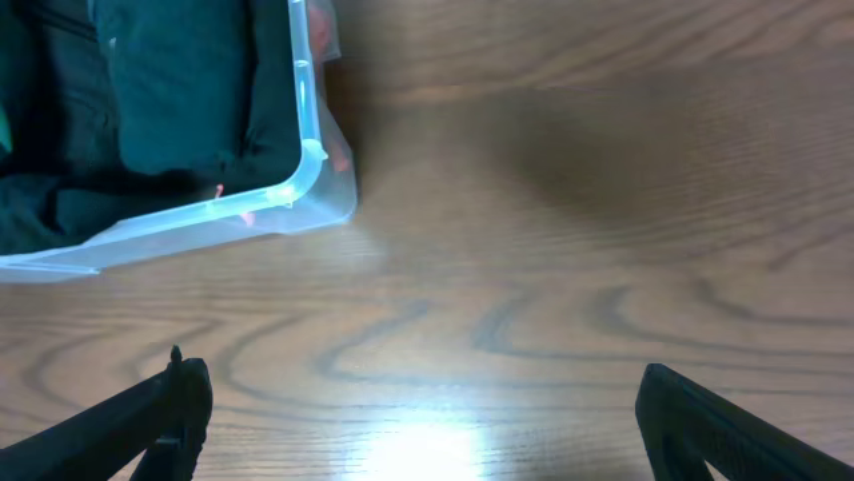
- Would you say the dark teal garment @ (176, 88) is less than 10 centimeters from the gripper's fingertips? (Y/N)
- N
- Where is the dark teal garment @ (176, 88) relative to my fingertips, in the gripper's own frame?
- left: 15.5 centimeters, up: 4.5 centimeters, forward: 21.0 centimeters
